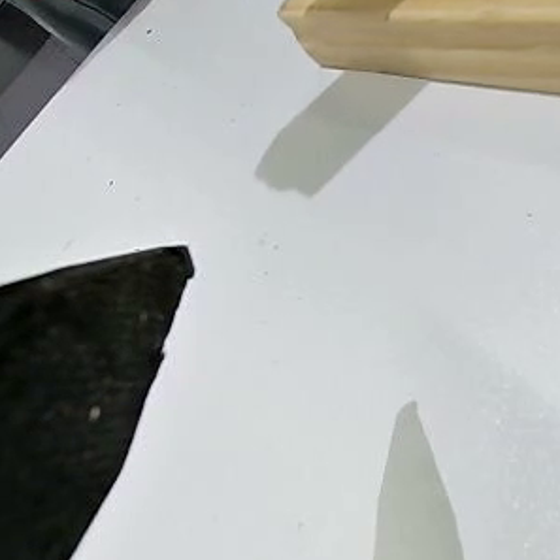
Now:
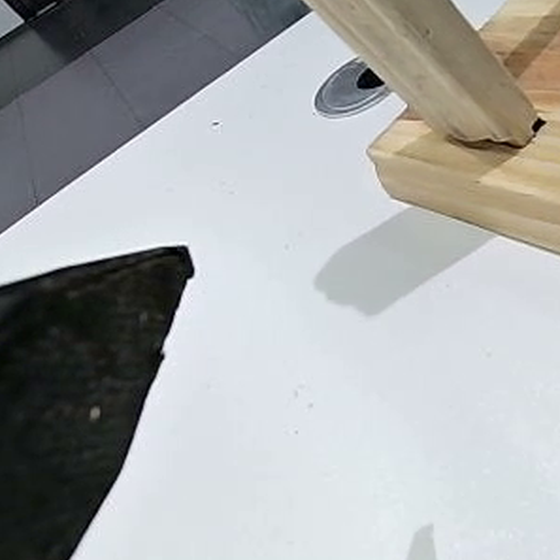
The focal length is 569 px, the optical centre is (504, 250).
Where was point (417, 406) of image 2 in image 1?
[369, 256]
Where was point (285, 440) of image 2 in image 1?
[251, 316]
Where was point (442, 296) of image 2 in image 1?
[380, 150]
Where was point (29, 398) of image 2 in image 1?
on the gripper
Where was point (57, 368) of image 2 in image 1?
on the gripper
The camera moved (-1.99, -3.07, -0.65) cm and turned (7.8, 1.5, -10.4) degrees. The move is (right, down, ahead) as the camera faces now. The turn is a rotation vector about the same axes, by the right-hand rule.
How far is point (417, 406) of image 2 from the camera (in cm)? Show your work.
In image 1: (369, 256)
Lens distortion: small
Corrected for the turn = (369, 256) rotated by (-7.8, -1.5, 10.4) degrees = (346, 308)
Parallax in y = 308 - 406 = -98 px
Pixels from centre = 308 - 250 = 58 px
Depth = (focal length × move down - pixels from centre × move ahead) / parallax = (569 × (-3.07) - 58 × (-0.65)) / (-98) = (-1746.83 - (-37.7)) / (-98) = -1709.13 / (-98) = 17.4 cm
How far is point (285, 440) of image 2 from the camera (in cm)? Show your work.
In image 1: (251, 316)
Lens distortion: small
Corrected for the turn = (251, 316) rotated by (-7.8, -1.5, 10.4) degrees = (213, 347)
Parallax in y = 347 - 440 = -93 px
Pixels from centre = 347 - 250 = 97 px
Depth = (focal length × move down - pixels from centre × move ahead) / parallax = (569 × (-3.07) - 97 × (-0.65)) / (-93) = (-1746.83 - (-63.05)) / (-93) = -1683.78 / (-93) = 18.1 cm
